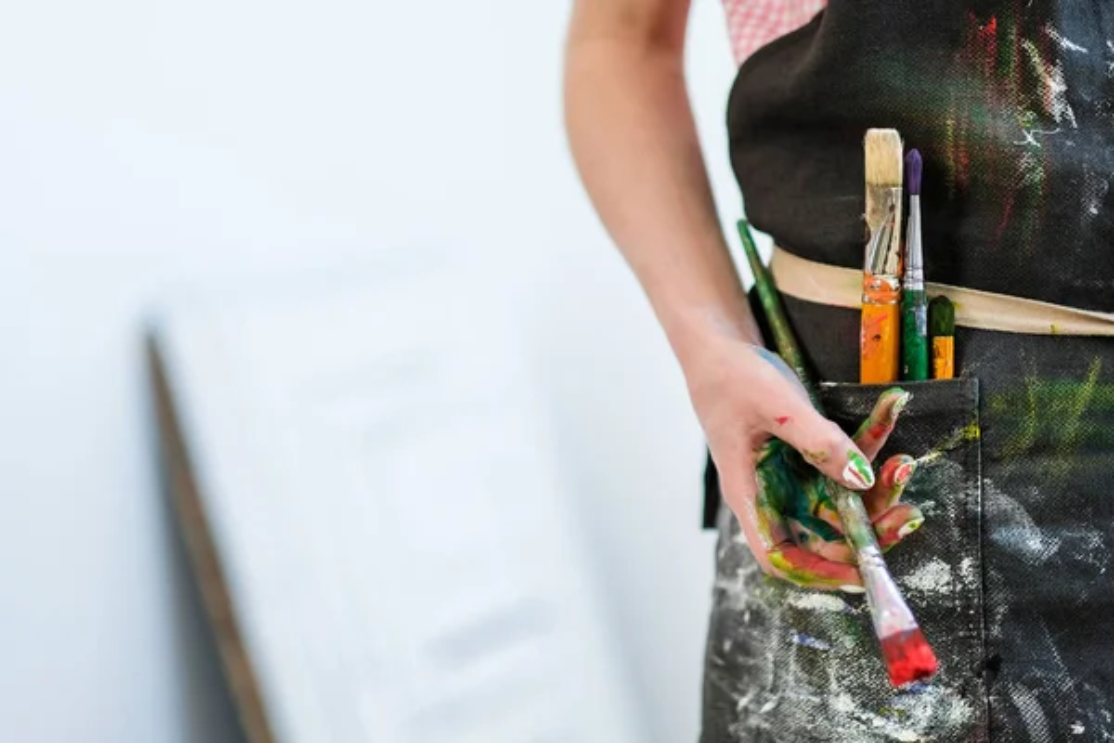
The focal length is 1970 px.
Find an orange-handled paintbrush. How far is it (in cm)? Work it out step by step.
Position in the image: (882, 259)
Edges: (879, 383), (884, 129)
Span in the image = √((884 − 879)² + (383 − 129)²) = 254 px
Actual span ≈ 13.5 cm
Depth = focal length × actual span / span in the image = 1970 × 13.5 / 254 = 104.7 cm
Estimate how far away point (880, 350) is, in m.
1.05
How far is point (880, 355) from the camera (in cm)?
105.5
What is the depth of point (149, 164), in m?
1.55
